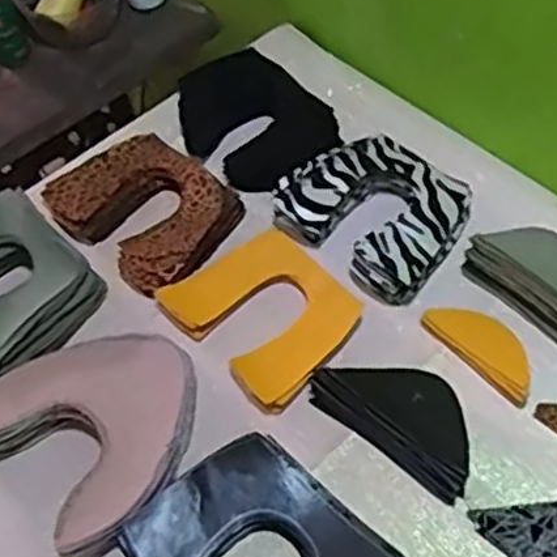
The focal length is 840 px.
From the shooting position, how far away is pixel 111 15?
103.6cm

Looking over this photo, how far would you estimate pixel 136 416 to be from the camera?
0.65 metres

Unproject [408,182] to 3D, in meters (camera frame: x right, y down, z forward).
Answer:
(0.122, -0.089, 0.791)

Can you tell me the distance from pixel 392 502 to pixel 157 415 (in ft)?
0.64

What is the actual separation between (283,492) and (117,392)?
0.16 metres

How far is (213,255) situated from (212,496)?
0.860 feet

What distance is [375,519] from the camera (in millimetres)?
633

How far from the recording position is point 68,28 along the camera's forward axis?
1.01 metres

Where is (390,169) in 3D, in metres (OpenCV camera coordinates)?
(0.104, -0.101, 0.791)

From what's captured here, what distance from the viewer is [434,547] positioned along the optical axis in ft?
2.01

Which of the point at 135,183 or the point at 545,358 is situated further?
the point at 135,183

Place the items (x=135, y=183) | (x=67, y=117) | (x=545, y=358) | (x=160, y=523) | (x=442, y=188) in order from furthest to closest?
1. (x=67, y=117)
2. (x=135, y=183)
3. (x=442, y=188)
4. (x=545, y=358)
5. (x=160, y=523)

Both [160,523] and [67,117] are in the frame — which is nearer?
[160,523]

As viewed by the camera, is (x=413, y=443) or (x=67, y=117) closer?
(x=413, y=443)

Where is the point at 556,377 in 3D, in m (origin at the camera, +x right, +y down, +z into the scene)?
(0.228, 0.081, 0.681)

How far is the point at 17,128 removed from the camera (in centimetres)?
100.6

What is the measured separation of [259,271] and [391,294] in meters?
0.12

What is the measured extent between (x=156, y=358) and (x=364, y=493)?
0.20 meters

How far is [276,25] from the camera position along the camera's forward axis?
1.01m

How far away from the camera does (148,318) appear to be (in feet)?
2.56

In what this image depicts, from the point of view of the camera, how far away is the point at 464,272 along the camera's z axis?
764 millimetres

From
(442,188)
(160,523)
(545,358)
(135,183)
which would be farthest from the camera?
(135,183)

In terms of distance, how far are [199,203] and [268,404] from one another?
0.756ft
